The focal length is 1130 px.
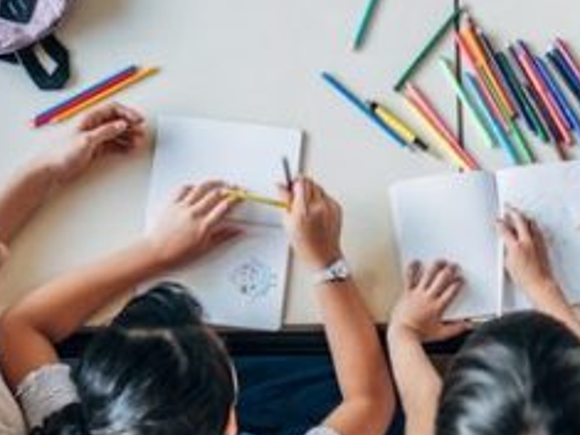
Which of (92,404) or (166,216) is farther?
(166,216)

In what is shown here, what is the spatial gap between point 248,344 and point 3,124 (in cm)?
48

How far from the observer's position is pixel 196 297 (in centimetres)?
149

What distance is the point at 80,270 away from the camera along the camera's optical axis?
4.88 feet

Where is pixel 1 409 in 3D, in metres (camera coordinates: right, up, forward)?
(-0.36, -0.24, 1.40)

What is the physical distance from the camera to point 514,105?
1.52m

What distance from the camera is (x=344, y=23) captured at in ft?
5.12

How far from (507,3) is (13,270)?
0.76 meters

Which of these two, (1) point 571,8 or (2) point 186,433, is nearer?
(2) point 186,433

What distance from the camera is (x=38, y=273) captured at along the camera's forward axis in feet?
4.93

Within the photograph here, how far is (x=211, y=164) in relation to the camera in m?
1.53

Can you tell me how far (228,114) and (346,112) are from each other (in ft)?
0.53

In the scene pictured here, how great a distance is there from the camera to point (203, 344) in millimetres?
1249

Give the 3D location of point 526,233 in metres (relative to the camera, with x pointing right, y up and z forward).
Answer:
(0.31, -0.02, 1.49)

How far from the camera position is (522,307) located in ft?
4.91

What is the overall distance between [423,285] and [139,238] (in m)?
0.38

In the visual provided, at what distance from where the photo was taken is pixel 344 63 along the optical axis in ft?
5.09

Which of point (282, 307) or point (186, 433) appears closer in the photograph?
point (186, 433)

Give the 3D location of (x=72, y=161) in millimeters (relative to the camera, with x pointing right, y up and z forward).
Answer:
(-284, 72, 1493)

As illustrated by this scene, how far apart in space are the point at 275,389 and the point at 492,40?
60cm

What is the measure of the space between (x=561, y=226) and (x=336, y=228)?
0.98ft
